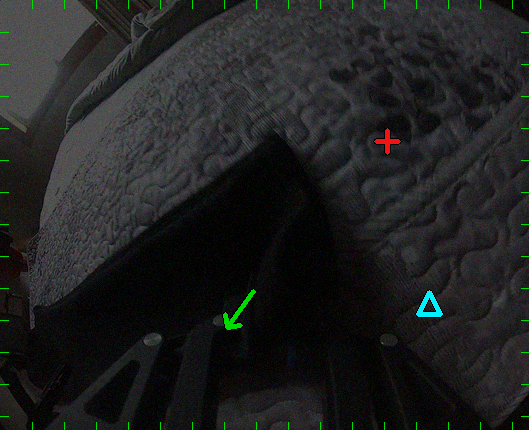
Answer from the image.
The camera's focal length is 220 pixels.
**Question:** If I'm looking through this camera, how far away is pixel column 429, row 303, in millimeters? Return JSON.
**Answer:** {"value_mm": 82}

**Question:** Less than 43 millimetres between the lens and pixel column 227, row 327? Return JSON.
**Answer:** {"value": false}

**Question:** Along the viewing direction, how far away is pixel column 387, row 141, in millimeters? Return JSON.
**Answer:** {"value_mm": 117}

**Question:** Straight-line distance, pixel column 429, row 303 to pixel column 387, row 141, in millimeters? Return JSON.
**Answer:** {"value_mm": 96}

